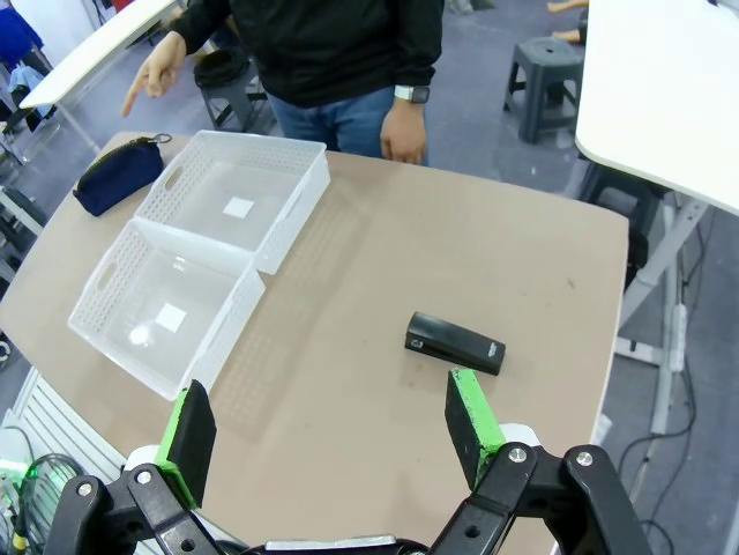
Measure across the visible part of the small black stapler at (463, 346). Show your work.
Physical size ≈ 11.1 cm
Endpoints: (408, 329), (503, 359)
Size in the image = √((503 − 408)² + (359 − 329)²) = 100 px
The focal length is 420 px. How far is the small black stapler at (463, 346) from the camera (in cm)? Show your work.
Depth = focal length × physical size / size in the image = 420 × 11.1 / 100 = 46.6 cm
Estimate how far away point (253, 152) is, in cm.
68.7
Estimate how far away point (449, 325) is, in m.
0.46
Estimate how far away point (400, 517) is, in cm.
41.2
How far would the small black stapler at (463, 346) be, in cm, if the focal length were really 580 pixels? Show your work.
Depth = focal length × physical size / size in the image = 580 × 11.1 / 100 = 64.4 cm
